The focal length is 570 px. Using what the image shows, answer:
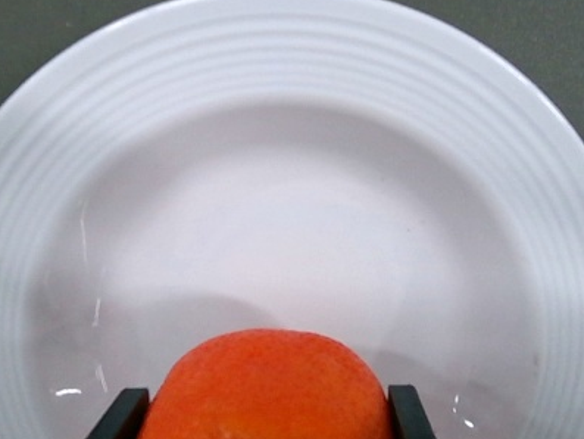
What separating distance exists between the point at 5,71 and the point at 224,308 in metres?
0.11

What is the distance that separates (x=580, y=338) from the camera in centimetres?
18.3

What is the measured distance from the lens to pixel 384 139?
17.3 centimetres

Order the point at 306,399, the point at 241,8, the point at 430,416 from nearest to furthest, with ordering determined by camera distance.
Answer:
the point at 306,399, the point at 241,8, the point at 430,416

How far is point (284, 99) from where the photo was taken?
0.545 ft

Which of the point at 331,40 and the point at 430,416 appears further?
the point at 430,416

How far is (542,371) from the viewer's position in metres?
0.19

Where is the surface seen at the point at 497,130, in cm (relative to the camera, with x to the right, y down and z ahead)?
(6.1, -2.6, 16.6)

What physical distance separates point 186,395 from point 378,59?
0.337ft

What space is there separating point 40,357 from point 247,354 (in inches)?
3.23

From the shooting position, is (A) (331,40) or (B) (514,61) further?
(B) (514,61)

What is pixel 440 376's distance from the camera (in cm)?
20.1

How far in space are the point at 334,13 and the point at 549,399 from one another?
144mm

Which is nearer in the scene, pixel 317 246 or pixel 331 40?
pixel 331 40

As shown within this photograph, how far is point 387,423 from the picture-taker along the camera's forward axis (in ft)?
0.45

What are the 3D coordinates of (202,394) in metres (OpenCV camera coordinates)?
(-0.020, 0.040, 0.130)

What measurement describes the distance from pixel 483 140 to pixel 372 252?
2.06 inches

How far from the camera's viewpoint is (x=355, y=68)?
16.2 cm

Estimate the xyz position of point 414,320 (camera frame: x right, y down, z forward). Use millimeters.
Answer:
(43, 35, 198)

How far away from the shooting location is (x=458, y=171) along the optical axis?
0.17m

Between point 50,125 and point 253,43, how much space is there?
61mm

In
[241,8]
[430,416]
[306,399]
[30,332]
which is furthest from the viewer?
[430,416]

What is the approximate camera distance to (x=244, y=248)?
19.3 cm
